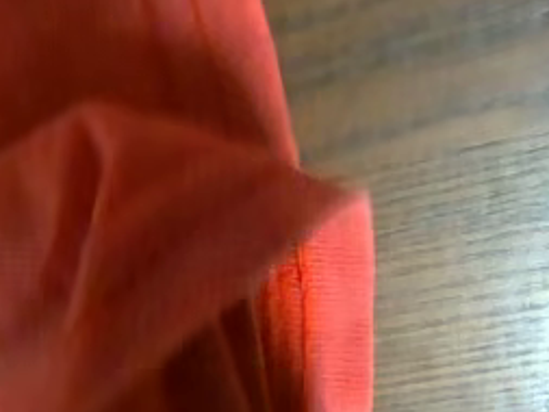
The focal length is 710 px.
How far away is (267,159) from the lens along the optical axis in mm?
99

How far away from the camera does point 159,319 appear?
95 millimetres

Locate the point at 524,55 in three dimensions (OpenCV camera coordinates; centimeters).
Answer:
(3.3, -2.0, 9.9)

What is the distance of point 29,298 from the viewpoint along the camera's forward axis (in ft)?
0.335

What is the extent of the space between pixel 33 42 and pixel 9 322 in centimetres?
4.2

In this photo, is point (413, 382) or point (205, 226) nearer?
point (205, 226)

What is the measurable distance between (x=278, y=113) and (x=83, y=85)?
28mm

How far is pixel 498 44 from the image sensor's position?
3.89 inches

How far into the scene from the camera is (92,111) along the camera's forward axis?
0.096 m

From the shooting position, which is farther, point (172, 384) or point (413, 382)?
point (413, 382)

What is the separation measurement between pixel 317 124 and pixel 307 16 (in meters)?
0.015

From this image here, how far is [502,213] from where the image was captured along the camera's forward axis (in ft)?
0.352

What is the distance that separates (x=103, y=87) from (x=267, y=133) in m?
0.024

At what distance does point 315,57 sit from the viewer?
0.100 m

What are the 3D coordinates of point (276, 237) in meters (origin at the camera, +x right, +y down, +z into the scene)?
(0.000, 0.004, 0.098)

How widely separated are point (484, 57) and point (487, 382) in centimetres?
5.2

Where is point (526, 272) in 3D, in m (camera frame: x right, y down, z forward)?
(0.037, 0.010, 0.110)

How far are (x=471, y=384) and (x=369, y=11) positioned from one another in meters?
0.061

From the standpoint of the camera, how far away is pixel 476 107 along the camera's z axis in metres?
0.102

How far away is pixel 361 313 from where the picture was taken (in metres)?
0.112
